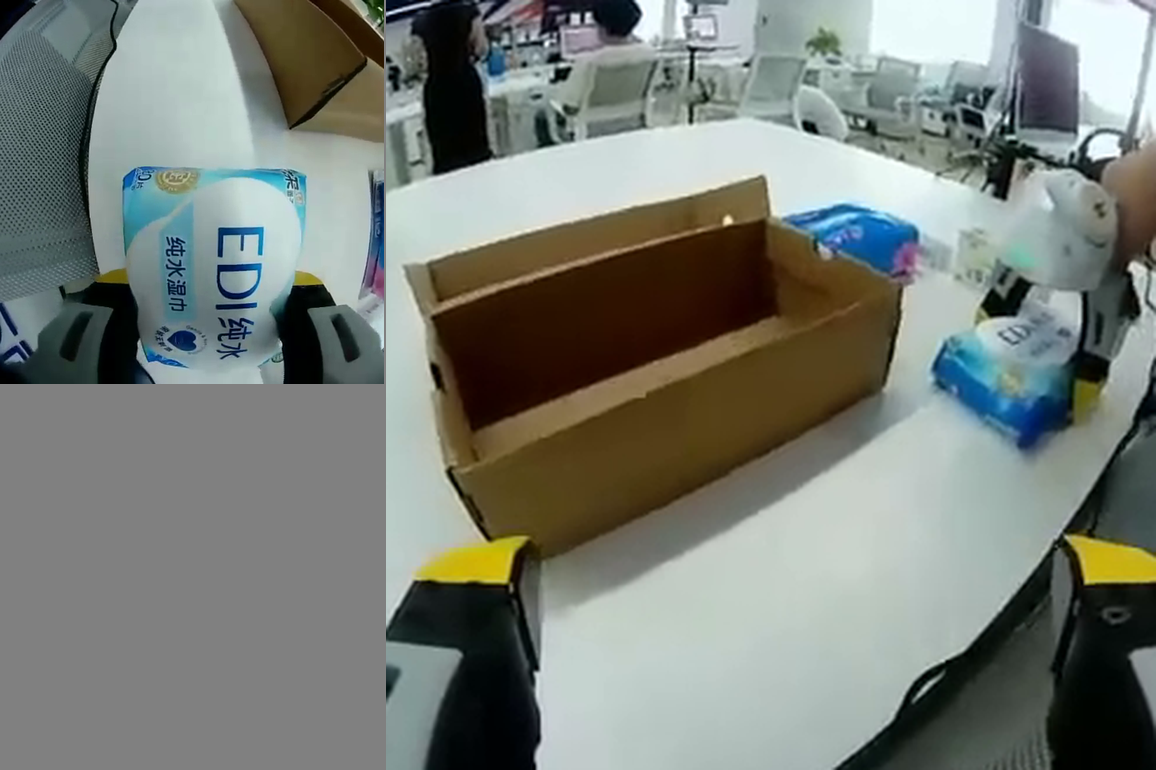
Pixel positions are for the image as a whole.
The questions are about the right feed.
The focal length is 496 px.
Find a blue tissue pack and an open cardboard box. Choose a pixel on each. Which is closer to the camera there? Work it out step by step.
Blue tissue pack: at (857, 235), depth ~ 47.8 cm
Open cardboard box: at (653, 359), depth ~ 38.6 cm
Comparison: 38.6 < 47.8
Closer to the camera: open cardboard box
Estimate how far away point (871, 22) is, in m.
4.83
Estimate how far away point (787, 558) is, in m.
0.25
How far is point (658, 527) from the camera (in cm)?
26.1
